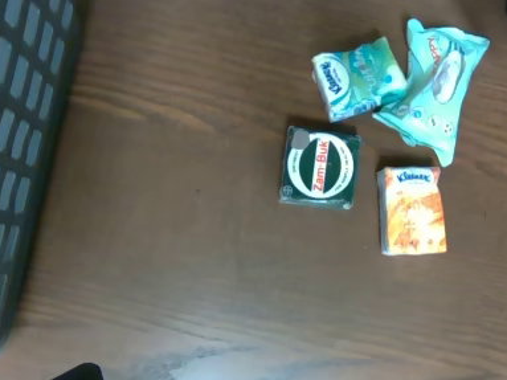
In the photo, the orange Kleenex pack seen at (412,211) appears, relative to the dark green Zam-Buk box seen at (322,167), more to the right.
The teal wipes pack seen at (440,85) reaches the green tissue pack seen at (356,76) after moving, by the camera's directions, 2.8 inches left, 0.2 inches up and 0.3 inches back.
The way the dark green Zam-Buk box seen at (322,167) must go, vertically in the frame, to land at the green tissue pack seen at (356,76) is up.
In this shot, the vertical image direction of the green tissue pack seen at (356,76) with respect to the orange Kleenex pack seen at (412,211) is up.
